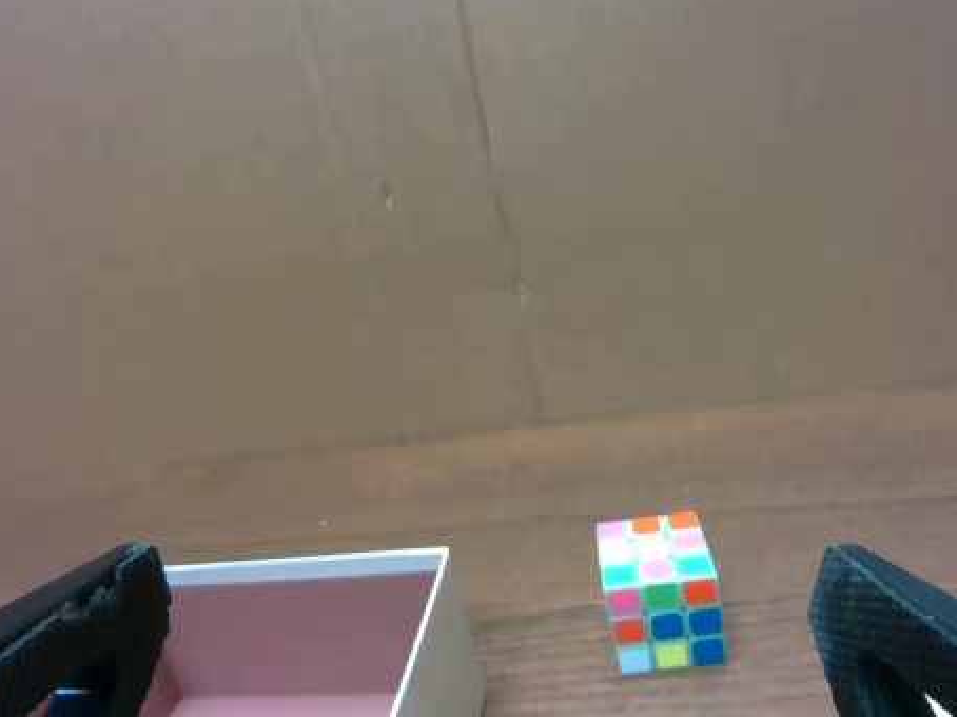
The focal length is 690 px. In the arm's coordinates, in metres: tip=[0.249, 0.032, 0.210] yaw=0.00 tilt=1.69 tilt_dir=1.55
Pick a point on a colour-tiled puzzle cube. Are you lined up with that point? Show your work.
Colour-tiled puzzle cube: pixel (658, 568)
Spot straight below the gripper: below the picture
Error right in the picture ≈ 0.054 m
Error up in the picture ≈ 0.215 m
Picture right, in the arm's axes = (cos(yaw), sin(yaw)) = (cos(0.00), sin(0.00)) = (1.000, 0.000)
Picture up, in the arm's axes = (-sin(yaw), cos(yaw)) = (0.000, 1.000)
Move = error right · picture right + error up · picture up = 0.054 · (1.000, 0.000) + 0.215 · (0.000, 1.000) = (0.054, 0.215) m
Goal = tip + move = (0.249, 0.032) + (0.054, 0.215) = (0.303, 0.247) m
Distance to move = √(0.054² + 0.215²) = 0.222 m
Lined up (within 0.02 m)? 0.222 ≥ 0.02, so no
